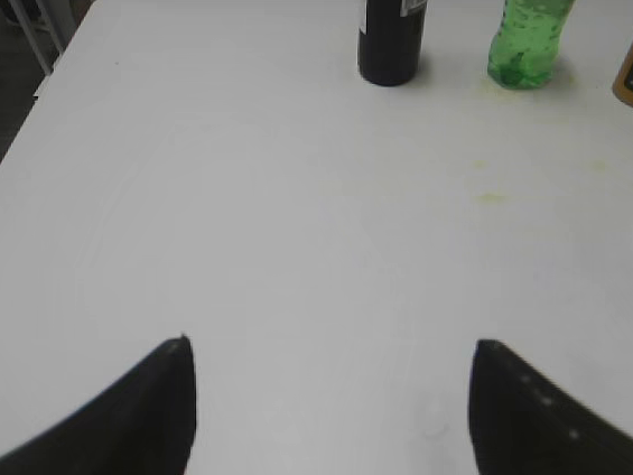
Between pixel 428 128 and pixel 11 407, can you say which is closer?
pixel 11 407

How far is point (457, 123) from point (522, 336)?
23.4cm

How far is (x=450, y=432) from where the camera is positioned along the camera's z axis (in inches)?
13.80

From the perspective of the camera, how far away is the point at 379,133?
53.1cm

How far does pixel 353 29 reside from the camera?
646 mm

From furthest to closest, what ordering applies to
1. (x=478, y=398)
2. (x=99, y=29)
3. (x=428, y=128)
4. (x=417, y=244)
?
(x=99, y=29) > (x=428, y=128) > (x=417, y=244) > (x=478, y=398)

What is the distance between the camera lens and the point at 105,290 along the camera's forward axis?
423 mm

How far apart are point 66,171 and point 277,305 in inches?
9.61

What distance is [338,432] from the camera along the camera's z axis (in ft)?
1.155

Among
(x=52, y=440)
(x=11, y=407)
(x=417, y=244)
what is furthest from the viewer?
(x=417, y=244)

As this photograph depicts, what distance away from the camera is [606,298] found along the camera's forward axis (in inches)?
16.20

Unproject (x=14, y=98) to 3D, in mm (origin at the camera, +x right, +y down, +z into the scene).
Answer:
(-1011, -467, 1862)

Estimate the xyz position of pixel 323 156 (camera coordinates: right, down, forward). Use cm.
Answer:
(0.6, -7.6, 51.3)

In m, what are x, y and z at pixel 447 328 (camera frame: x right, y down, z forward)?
(0.095, 0.066, 0.397)

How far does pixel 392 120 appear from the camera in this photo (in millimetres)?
544

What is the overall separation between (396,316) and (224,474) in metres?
0.157

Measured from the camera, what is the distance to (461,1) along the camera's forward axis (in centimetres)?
68.0

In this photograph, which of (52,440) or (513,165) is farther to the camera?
(513,165)

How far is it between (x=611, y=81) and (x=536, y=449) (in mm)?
595

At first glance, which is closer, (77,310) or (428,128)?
(77,310)

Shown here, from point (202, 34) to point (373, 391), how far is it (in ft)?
1.542

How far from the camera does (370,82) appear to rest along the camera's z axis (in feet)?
1.909

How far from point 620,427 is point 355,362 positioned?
0.172 metres
